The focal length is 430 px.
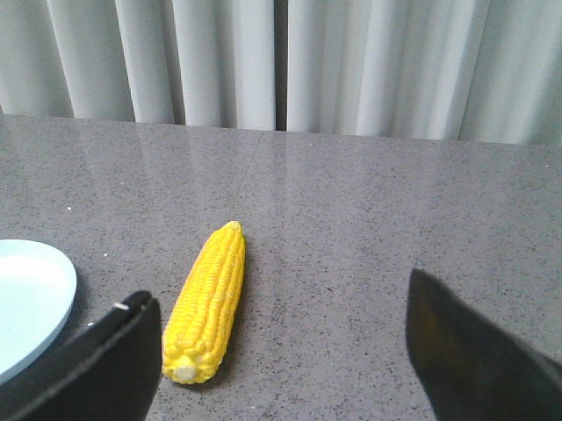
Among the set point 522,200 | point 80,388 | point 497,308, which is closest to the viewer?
point 80,388

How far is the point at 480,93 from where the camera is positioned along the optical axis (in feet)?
2.203

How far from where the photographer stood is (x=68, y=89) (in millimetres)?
733

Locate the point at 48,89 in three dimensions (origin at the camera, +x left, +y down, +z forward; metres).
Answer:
(0.398, -0.193, 0.756)

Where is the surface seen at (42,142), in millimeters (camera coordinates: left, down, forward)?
(364, -90, 674)

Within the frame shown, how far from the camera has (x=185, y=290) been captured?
34.3cm

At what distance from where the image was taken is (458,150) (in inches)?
25.81

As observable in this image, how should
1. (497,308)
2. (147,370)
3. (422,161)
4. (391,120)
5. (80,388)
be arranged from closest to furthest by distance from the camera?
(80,388), (147,370), (497,308), (422,161), (391,120)

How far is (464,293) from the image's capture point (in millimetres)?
403

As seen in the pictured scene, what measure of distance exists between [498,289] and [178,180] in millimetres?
396

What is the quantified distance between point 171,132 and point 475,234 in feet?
1.571

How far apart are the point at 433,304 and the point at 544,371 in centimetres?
2.9

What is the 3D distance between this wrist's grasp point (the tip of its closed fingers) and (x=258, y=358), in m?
0.246

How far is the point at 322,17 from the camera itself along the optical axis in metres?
0.633

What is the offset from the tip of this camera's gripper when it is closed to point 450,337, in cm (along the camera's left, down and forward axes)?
(-3.3, -0.3, -2.5)

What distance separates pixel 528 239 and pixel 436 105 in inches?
10.91

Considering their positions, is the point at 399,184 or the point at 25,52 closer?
the point at 399,184

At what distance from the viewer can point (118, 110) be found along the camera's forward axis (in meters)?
0.761

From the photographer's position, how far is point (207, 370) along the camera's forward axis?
0.305 meters

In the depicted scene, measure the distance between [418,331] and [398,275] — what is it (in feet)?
1.071

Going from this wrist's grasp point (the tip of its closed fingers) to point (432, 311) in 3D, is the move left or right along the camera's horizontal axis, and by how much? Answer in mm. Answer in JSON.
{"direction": "right", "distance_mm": 32}

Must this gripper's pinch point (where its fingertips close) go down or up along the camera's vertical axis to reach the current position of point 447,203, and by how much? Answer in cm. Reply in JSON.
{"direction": "up", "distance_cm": 2.9}

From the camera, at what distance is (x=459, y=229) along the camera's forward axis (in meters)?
0.488

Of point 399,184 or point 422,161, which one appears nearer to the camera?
point 399,184

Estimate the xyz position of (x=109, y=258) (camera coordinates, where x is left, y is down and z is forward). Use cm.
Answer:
(17.3, 5.9, 44.4)

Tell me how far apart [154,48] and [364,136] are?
362mm

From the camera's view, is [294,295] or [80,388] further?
[294,295]
